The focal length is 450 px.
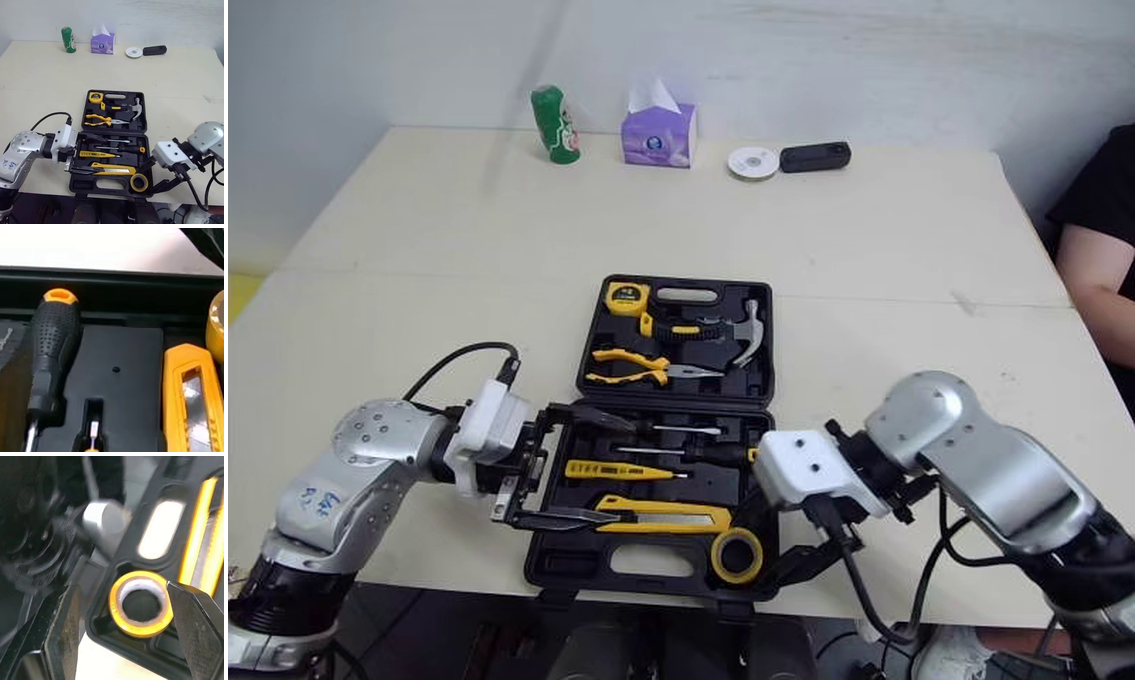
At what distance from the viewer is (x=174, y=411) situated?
185mm

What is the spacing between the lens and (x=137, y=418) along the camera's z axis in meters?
0.183

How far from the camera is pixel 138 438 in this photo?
0.574 feet

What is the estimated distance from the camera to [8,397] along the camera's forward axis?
0.267 ft

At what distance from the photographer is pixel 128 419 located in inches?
7.20

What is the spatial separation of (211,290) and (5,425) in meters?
0.176

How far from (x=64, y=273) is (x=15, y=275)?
0.086ft

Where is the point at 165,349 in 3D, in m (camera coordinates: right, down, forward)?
(0.027, 0.005, 0.226)

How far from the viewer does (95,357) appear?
0.213m

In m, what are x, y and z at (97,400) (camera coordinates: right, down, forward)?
(-0.006, 0.026, 0.194)

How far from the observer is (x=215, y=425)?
17.8 cm

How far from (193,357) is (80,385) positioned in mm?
54

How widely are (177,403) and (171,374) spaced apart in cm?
1.9

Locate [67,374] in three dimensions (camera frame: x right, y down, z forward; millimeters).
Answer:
(-20, 16, 208)

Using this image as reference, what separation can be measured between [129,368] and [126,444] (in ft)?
0.146

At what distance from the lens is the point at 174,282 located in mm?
238

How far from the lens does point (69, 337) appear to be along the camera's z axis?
22.1 cm
